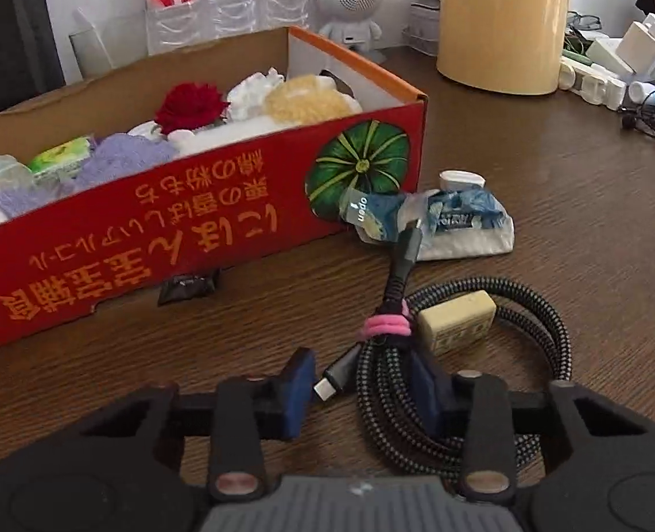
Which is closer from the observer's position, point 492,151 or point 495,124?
point 492,151

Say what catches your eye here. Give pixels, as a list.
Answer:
- braided cable (558, 336)

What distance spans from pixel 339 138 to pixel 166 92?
23.7 centimetres

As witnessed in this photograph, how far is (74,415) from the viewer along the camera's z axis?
0.159 metres

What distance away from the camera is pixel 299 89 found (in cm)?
25.7

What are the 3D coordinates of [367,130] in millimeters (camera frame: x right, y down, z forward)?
(18, -65, 198)

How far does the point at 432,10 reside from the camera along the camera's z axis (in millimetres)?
455

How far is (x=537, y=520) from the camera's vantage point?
47 millimetres

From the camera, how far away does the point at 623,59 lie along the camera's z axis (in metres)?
0.412

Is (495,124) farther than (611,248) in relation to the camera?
Yes

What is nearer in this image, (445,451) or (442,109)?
(445,451)

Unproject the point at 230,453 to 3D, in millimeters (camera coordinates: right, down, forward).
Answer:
(-17, 33, 69)

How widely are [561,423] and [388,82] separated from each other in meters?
0.206

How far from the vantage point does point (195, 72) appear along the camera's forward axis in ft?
1.138

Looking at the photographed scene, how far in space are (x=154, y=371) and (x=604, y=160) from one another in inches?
13.81

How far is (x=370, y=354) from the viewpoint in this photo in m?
0.157

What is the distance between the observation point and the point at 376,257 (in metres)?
0.222

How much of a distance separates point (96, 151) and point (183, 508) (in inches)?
12.28
